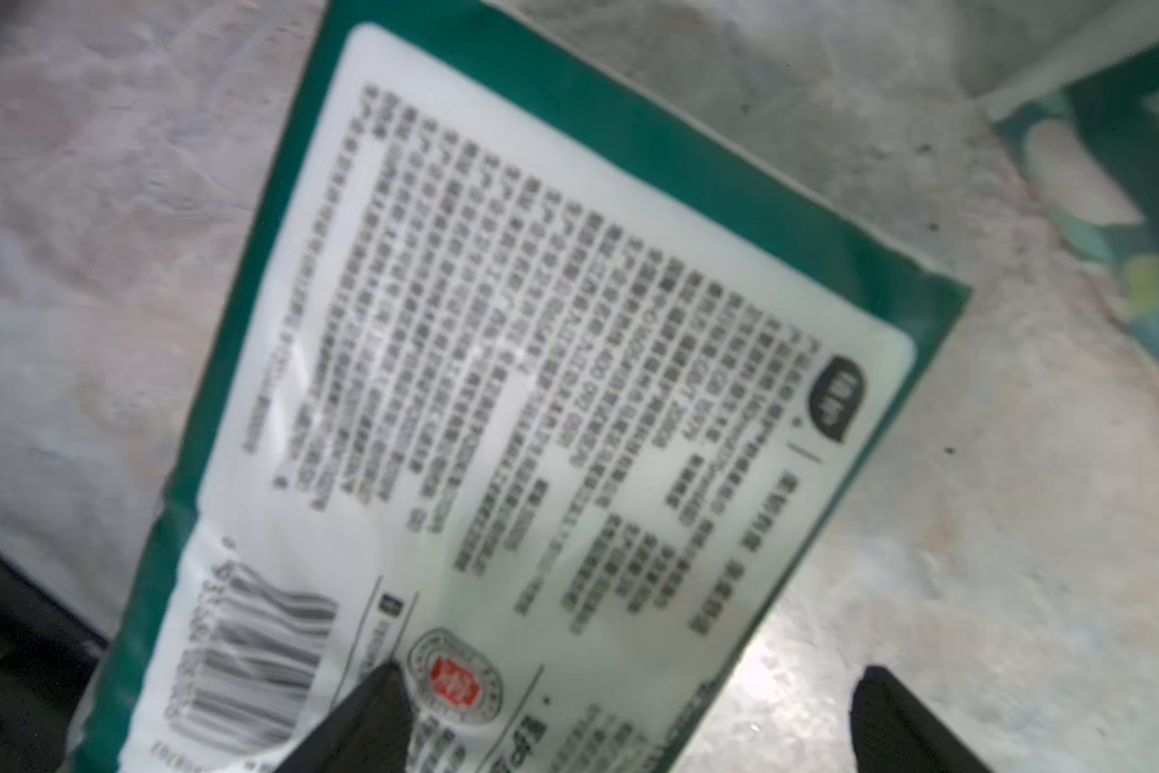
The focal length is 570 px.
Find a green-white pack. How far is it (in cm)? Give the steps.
Position in the image: (535, 370)
Opposite edges: (201, 375), (721, 687)
Apparent span = √((721 − 201)² + (687 − 375)²) = 606 px
True span ≈ 9.3 cm
Distance = focal length × true span / apparent span = 570 × 9.3 / 606 = 8.7 cm
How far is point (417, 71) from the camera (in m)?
0.077
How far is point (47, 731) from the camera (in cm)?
14.3
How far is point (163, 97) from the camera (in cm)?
12.7
